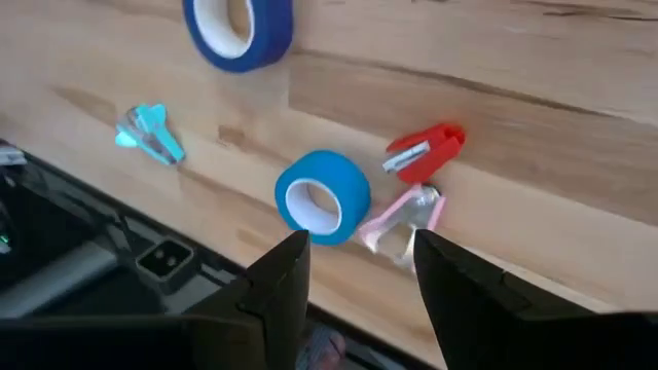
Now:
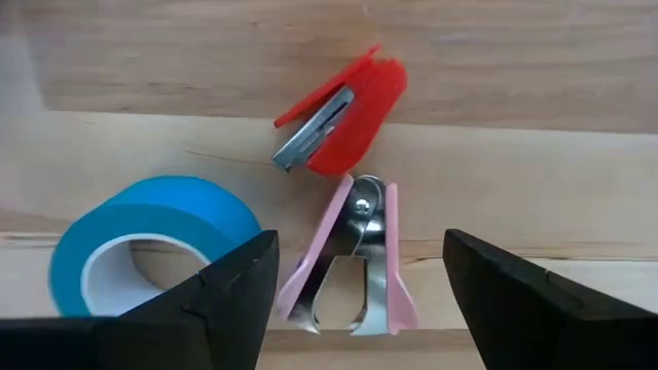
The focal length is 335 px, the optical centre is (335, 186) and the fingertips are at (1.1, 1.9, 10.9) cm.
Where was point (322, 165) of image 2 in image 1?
[404, 177]
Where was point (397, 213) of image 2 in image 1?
[439, 212]
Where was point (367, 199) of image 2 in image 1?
[426, 198]
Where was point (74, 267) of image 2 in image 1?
[283, 189]
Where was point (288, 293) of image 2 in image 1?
[368, 227]
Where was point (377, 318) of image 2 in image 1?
[406, 258]
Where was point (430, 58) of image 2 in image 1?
[490, 132]
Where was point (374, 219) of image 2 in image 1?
[427, 209]
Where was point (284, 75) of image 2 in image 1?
[402, 120]
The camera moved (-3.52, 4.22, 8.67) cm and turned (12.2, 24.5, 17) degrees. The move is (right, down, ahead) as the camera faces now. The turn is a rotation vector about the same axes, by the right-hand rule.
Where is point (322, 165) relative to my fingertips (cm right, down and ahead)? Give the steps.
In image 1: (404, 177)
Lens distortion: small
With the camera's turn undone = (404, 177) rotated by (-12.2, -24.5, -17) degrees = (265, 251)
Disparity in y = 251 − 165 = 86 px
Pixels from centre = 251 − 186 = 65 px
Depth = (focal length × move down − pixels from centre × move ahead) / disparity = (335 × 4.22 − 65 × 8.67) / 86 = (1413.7 − 563.55) / 86 = 850.15 / 86 = 9.9 cm
Right of the camera = (x − centre x) × depth / focal length = (322 − 335) × 9.9 / 335 = -0.4 cm
Down from the camera = (y − centre y) × depth / focal length = (165 − 186) × 9.9 / 335 = -0.6 cm
Offset = (right, down, depth) − fingertips = (-0.4, -0.6, 9.9) − (1.1, 1.9, 10.9) = (-1.5, -2.5, -1.0) cm
Would closing now pinch that exact spot? no
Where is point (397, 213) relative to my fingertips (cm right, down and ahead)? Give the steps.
In image 1: (439, 212)
Lens distortion: small
With the camera's turn undone = (439, 212) rotated by (-12.2, -24.5, -17) degrees = (309, 273)
Disparity in x = 309 − 397 = -88 px
Pixels from centre = 309 − 335 = -26 px
Depth = (focal length × move right − pixels from centre × move ahead) / disparity = (335 × (-3.52) − (-26) × 8.67) / (-88) = (-1179.2 − (-225.42)) / (-88) = -953.78 / (-88) = 10.8 cm
Right of the camera = (x − centre x) × depth / focal length = (397 − 335) × 10.8 / 335 = 2.0 cm
Down from the camera = (y − centre y) × depth / focal length = (213 − 186) × 10.8 / 335 = 0.9 cm
Offset = (right, down, depth) − fingertips = (2.0, 0.9, 10.8) − (1.1, 1.9, 10.9) = (0.9, -1.0, -0.1) cm
Would closing now pinch that exact spot? yes
